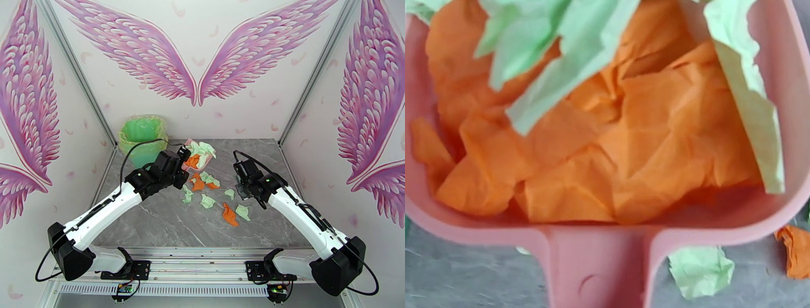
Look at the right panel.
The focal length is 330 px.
Q: From this vantage point, how far off is point (634, 202), in inches? Leave out the unit.
A: 3.4
Q: How far away from the viewer does point (566, 31) sit, in inches? Leave out the unit.
A: 3.2
Q: What distance separates the pink dustpan at pixel (598, 282) from the camera, in inches? Leave out the unit.
A: 2.6
Q: What's the 3D distance the pink dustpan at pixel (598, 282) to point (528, 35), in inches? Leave out the unit.
A: 2.5
